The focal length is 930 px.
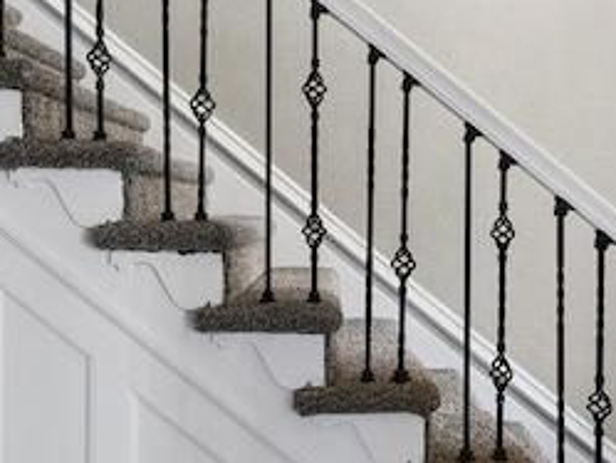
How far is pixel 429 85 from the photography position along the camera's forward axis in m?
2.19

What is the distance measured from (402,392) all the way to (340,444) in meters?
0.20

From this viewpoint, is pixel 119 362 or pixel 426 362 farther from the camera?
pixel 426 362

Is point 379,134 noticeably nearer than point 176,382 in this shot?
No

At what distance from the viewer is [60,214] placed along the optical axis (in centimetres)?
220

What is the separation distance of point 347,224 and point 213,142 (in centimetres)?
55

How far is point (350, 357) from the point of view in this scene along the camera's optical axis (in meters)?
2.41

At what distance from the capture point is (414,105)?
3.29 metres

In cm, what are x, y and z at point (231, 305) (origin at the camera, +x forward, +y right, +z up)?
(217, -17, -17)

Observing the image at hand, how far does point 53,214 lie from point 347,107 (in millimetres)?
1359

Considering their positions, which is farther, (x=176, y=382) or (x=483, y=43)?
(x=483, y=43)

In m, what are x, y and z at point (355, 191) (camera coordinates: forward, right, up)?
(3.31, 0.17, 0.14)

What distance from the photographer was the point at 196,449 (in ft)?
7.32

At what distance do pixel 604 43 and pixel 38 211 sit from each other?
2.13 meters

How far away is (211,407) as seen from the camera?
2221mm

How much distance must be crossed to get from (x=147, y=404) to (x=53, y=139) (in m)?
0.65

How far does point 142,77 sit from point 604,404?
5.95 feet

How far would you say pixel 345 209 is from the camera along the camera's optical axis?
10.9 ft

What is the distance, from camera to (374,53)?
7.13ft

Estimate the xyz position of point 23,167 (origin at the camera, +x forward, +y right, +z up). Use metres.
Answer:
(2.18, -0.65, 0.15)

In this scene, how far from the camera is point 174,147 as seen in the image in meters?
3.13
